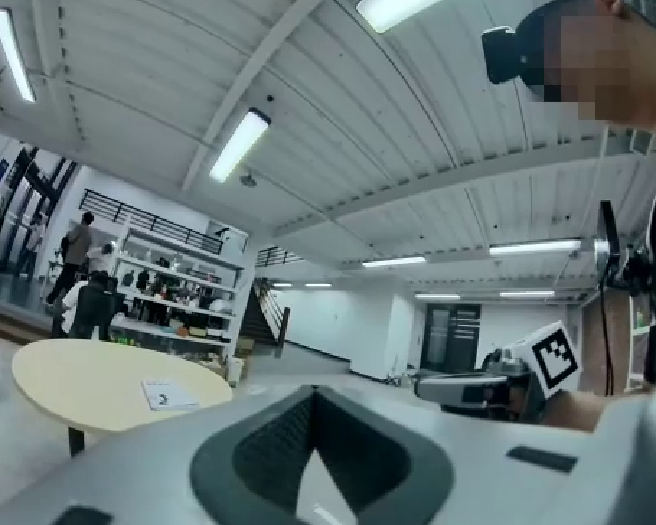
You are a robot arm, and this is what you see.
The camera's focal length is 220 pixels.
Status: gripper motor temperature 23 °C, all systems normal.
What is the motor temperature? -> 23 °C
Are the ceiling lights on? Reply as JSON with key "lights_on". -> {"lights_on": true}
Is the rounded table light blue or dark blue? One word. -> Cream
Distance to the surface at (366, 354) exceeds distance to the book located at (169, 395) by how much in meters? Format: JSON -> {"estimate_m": 4.68}
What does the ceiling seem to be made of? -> Corrugated metal panels
